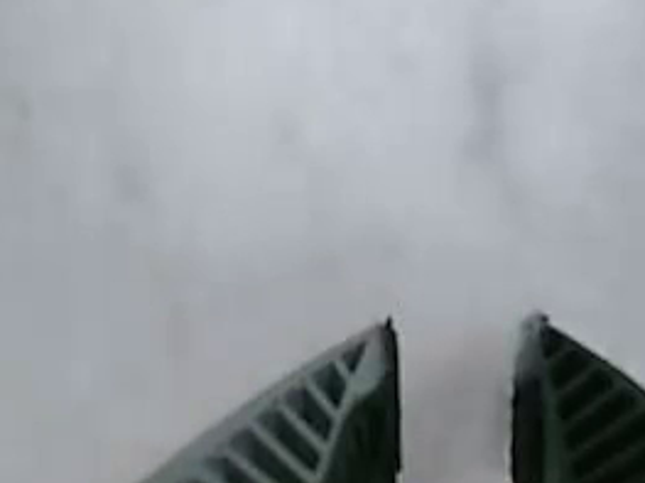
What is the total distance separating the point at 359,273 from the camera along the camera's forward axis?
135 millimetres

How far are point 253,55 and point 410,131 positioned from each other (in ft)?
0.07

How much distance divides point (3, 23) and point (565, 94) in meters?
0.07

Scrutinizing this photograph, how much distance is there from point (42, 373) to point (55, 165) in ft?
0.09

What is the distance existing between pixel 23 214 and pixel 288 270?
3.6 centimetres

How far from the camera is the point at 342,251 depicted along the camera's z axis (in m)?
0.14

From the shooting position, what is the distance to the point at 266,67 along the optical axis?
0.448 feet

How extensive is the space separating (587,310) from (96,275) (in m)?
0.06

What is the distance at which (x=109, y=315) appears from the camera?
5.70 inches

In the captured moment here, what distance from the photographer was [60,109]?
0.14 meters

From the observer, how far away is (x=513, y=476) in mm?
126

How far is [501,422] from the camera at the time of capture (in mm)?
131

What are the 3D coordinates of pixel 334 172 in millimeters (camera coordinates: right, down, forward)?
(1, -8, 135)

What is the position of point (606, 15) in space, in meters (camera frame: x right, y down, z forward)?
(0.033, -0.026, 0.125)

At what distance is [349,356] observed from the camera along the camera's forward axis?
4.90 inches

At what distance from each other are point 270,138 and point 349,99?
0.01 m

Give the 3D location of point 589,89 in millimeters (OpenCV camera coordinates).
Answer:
(31, -18, 125)

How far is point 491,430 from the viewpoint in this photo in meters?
0.13
